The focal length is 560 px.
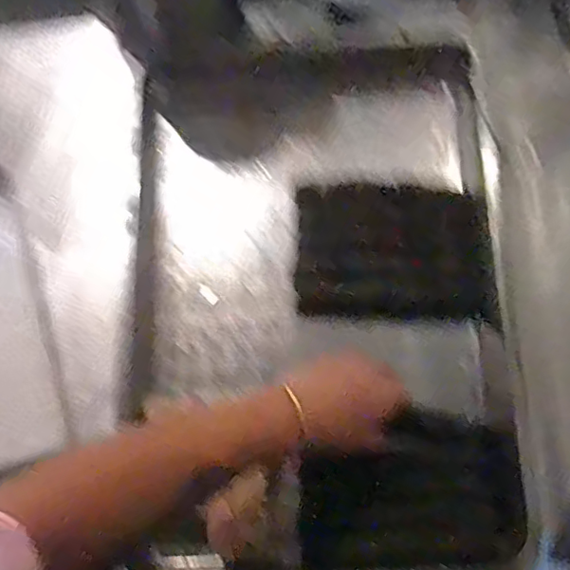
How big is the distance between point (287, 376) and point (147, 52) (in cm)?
43.6

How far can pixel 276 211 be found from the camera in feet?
2.164

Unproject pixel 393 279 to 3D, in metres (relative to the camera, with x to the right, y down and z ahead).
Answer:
(0.117, 0.003, 0.609)

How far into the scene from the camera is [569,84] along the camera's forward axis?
0.749 meters

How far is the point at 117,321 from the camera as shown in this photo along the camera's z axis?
0.632m

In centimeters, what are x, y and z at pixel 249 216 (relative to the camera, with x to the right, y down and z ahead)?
(-3.7, -6.4, 65.9)

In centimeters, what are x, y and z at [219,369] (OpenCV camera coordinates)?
(-7.0, 9.9, 60.2)

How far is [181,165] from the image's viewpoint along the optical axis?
26.73 inches

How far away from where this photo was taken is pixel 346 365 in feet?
1.936

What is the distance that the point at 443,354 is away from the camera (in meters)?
0.570

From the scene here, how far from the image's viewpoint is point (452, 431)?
53.1 cm

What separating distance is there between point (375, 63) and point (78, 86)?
13.82 inches

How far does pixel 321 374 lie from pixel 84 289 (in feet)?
0.925

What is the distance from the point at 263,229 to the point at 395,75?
0.245 m

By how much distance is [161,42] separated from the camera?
758 millimetres

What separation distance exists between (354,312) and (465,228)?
0.145 meters

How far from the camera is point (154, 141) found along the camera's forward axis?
68.3 centimetres

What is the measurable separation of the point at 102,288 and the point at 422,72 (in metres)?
0.441
